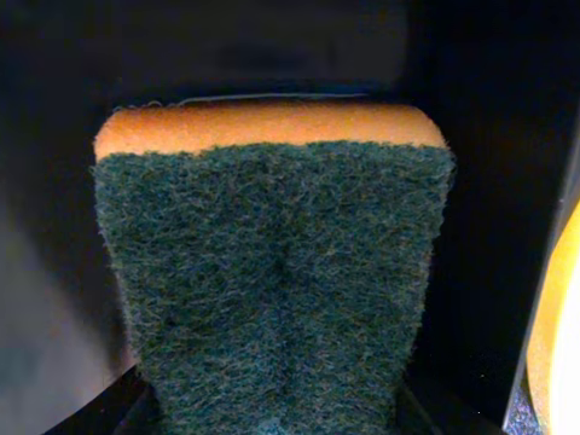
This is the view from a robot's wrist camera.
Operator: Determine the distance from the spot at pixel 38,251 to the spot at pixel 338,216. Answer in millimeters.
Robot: around 73 millimeters
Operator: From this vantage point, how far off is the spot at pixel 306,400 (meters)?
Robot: around 0.073 meters
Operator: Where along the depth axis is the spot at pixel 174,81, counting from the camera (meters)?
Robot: around 0.085 meters
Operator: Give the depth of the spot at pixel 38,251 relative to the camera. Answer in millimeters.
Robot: around 90 millimeters
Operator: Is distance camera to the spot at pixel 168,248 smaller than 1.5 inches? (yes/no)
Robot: no
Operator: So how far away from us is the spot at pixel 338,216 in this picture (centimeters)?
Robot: around 6.2 centimeters
